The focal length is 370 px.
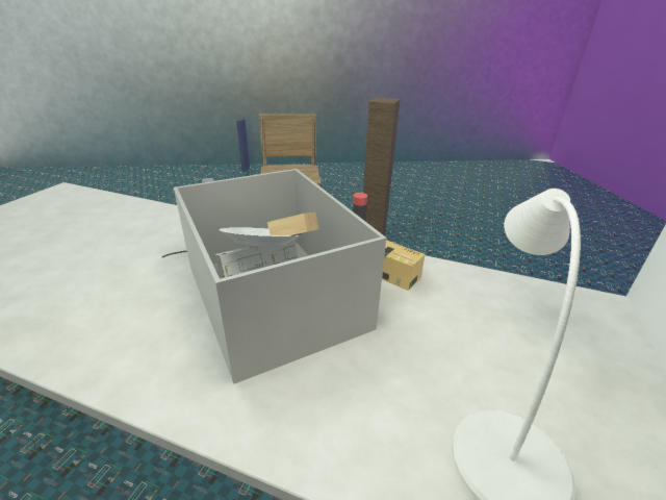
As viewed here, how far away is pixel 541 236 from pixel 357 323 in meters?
0.359

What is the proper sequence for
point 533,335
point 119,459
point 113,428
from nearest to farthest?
point 533,335
point 119,459
point 113,428

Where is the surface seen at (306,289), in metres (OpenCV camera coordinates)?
(-0.045, 0.066, 0.628)

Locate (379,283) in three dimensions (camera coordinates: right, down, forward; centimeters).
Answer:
(8.8, 6.5, 71.2)

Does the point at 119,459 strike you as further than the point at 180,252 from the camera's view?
Yes

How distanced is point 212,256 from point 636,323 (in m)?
0.990

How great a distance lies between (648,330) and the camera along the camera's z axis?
2.558 ft

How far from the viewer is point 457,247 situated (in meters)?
2.840

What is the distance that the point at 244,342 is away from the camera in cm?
61.8

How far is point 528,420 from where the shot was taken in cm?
49.0

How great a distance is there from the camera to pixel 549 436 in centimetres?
58.2

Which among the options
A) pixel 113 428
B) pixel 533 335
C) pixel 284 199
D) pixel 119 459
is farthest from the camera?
pixel 113 428

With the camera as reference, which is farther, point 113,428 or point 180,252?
point 113,428

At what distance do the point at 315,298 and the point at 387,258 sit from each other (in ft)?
0.967

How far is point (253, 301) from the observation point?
0.587 meters

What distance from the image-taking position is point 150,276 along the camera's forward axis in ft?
3.012

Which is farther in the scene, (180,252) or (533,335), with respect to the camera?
(180,252)

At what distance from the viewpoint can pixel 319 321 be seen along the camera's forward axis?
2.238 ft

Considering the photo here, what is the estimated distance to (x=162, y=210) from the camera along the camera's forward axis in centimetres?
123.0

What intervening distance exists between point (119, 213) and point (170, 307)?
1.870ft

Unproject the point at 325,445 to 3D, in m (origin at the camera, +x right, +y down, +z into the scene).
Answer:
(-0.012, 0.295, 0.563)

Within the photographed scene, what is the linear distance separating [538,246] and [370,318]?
32.8 cm

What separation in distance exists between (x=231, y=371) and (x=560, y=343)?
0.493 meters
